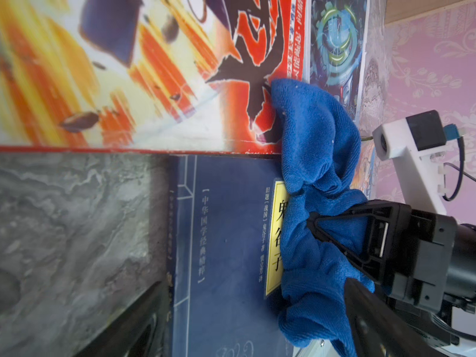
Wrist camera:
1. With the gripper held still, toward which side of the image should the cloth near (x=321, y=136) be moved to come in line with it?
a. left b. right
a
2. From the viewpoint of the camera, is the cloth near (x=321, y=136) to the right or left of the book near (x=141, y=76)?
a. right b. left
a
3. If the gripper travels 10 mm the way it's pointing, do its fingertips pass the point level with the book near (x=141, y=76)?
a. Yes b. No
b
